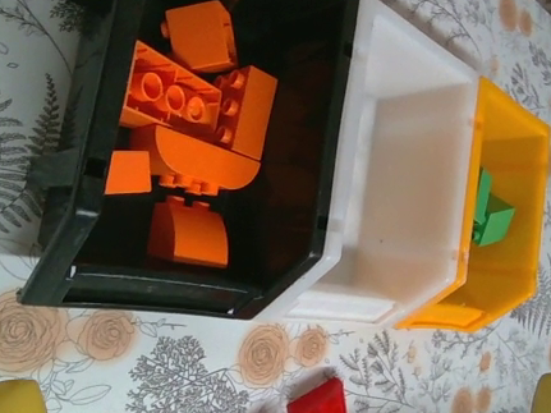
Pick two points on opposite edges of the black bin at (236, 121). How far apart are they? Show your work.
Real size ≈ 12.7 cm
Edge pixels: (69, 98), (336, 136)
Size in pixels = √((336 - 69)² + (136 - 98)²) = 270 px
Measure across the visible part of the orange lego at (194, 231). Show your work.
Real size ≈ 4.0 cm
Edge pixels: (151, 224), (226, 237)
Size in pixels = √((226 - 151)² + (237 - 224)²) = 76 px
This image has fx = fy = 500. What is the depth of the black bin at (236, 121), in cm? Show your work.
Depth = focal length · real size / size in pixels = 500 · 12.7 / 270 = 23.5 cm
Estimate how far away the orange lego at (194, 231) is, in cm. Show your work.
Depth = focal length · real size / size in pixels = 500 · 4.0 / 76 = 26.3 cm
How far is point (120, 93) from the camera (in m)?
0.176
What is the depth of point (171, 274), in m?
0.230
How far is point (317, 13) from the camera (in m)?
0.261
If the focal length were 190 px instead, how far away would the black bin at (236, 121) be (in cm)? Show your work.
Depth = focal length · real size / size in pixels = 190 · 12.7 / 270 = 8.9 cm
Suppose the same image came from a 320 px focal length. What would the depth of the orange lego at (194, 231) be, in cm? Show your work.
Depth = focal length · real size / size in pixels = 320 · 4.0 / 76 = 16.8 cm
